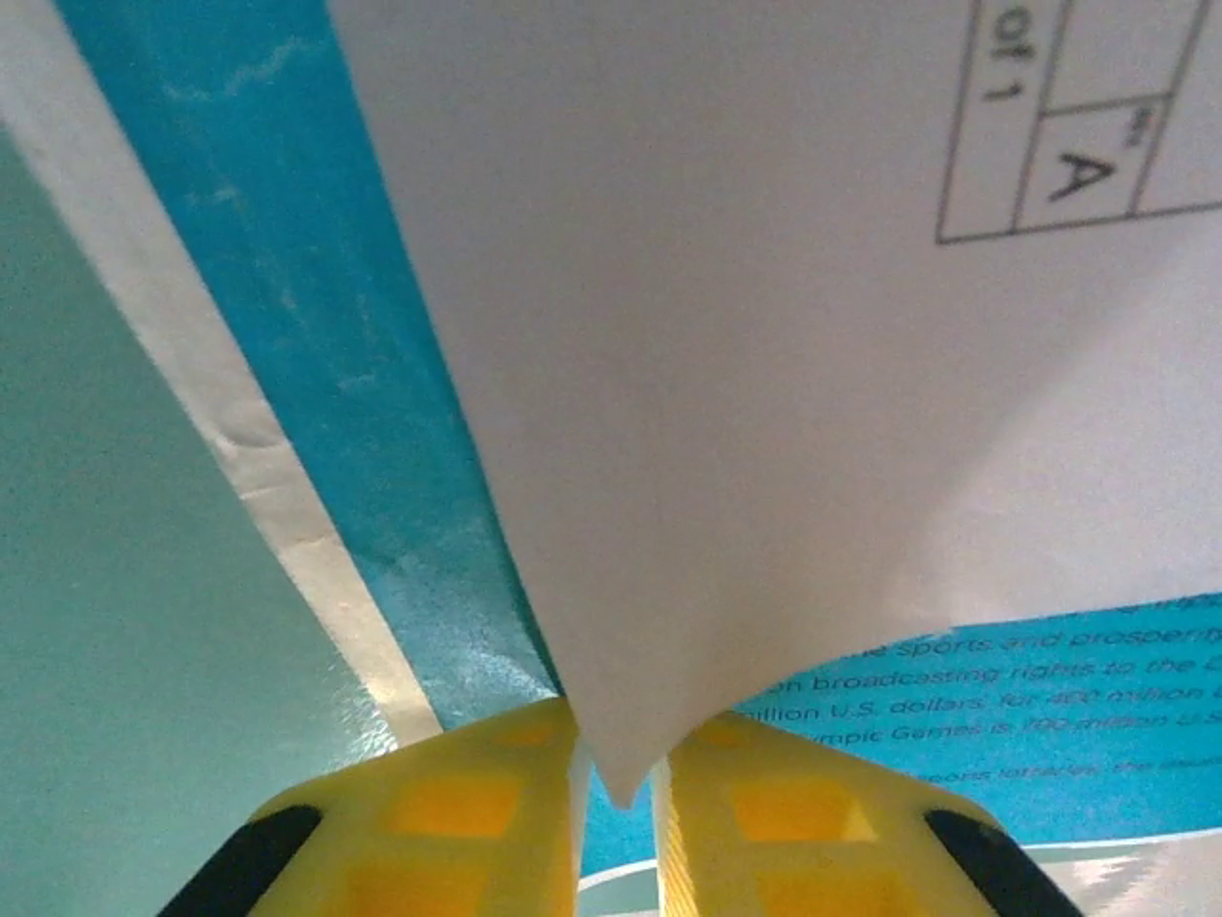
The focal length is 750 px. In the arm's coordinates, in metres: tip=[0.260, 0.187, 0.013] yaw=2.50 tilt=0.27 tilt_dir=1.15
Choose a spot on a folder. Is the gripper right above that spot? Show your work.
Folder: pixel (96, 574)
Spot straight below the gripper: (618, 727)
Error right in the image ≈ -0.050 m
Error up in the image ≈ 0.032 m
Image right, in the arm's axes = (cos(yaw), sin(yaw)) = (cos(2.50), sin(2.50)) = (-0.801, 0.598)
Image up, in the arm's axes = (-sin(yaw), cos(yaw)) = (-0.598, -0.801)
Move = error right × image right + error up × image up = -0.050 × (-0.801, 0.598) + 0.032 × (-0.598, -0.801) = (0.021, -0.056) m
Goal = tip + move = (0.260, 0.187) + (0.021, -0.056) = (0.281, 0.131) m
Distance to move = √(0.021² + (-0.056)²) = 0.060 m
Lined up (within 0.02 m)? 0.060 ≥ 0.02, so no
